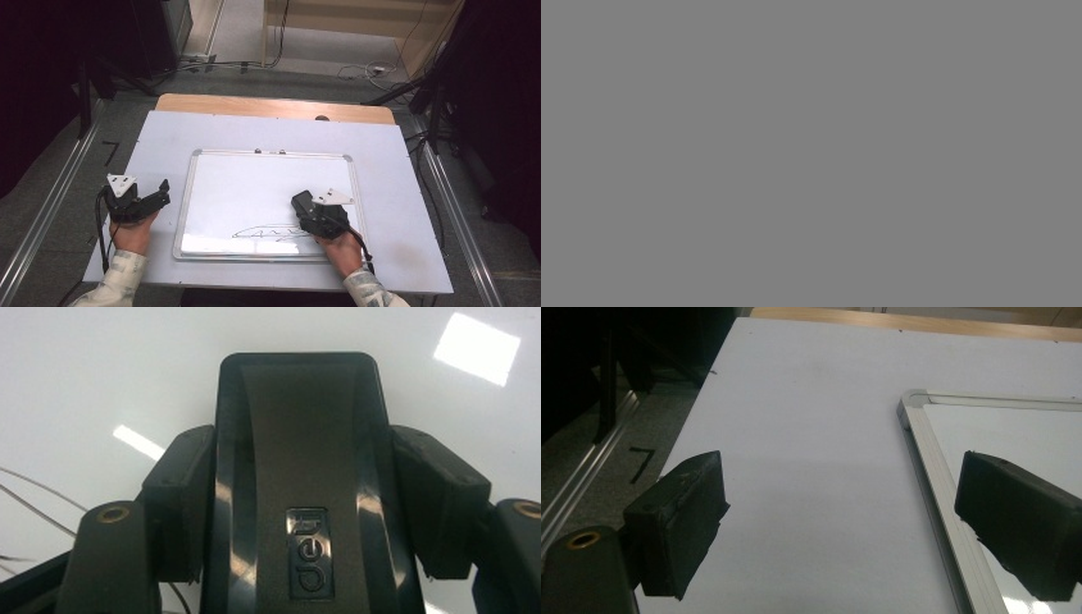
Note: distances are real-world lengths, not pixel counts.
Straight-line distance, the spot at (398, 351) to the spot at (137, 328): 12 centimetres.
In camera coordinates, the black eraser at pixel (296, 471) has a depth of 8 centimetres.
Of the two, the spot at (452, 494) and the spot at (389, 403), the one nearest the camera is the spot at (452, 494).
The spot at (273, 439) lies at roughly 9 centimetres from the camera.
In terms of distance to the camera, between the spot at (137, 328) and the spot at (285, 441) the larger belongs to the spot at (137, 328).
Looking through the camera, the spot at (294, 429) is about 9 centimetres away.
